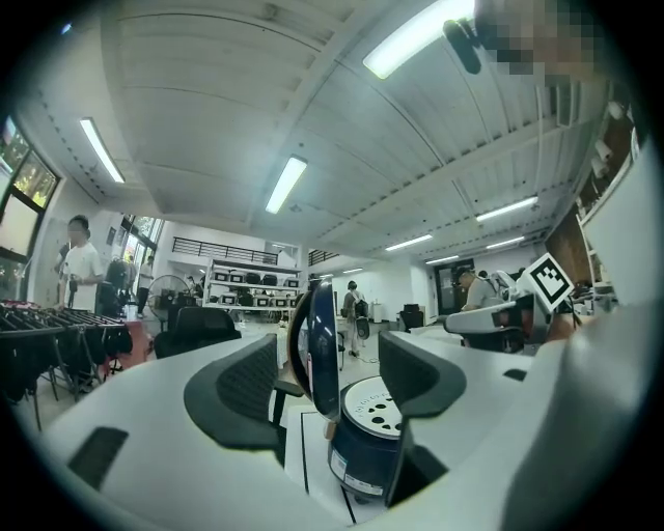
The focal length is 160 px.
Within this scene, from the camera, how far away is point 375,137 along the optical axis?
1444 mm

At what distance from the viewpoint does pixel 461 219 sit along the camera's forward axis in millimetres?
2958

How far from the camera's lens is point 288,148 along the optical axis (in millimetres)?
1589

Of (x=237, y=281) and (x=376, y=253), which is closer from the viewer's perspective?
(x=237, y=281)

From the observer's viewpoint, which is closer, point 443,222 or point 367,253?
point 443,222

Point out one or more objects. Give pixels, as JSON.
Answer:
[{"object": "cooker", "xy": [364, 450]}, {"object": "lid", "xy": [316, 347]}]

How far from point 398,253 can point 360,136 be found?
4.331 m

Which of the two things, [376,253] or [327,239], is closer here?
[327,239]

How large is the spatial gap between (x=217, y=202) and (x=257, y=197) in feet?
3.208

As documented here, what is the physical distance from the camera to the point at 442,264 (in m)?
5.006

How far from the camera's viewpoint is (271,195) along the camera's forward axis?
1909mm

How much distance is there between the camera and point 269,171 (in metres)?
1.710

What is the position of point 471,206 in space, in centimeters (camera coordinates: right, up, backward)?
(287.6, 107.6, -244.8)

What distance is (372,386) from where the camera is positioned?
328 millimetres

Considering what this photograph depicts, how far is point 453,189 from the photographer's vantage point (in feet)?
6.830

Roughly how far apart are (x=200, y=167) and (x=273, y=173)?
1071 millimetres

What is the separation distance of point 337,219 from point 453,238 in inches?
141.90

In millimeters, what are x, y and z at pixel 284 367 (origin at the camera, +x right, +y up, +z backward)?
(-774, -1848, -2301)
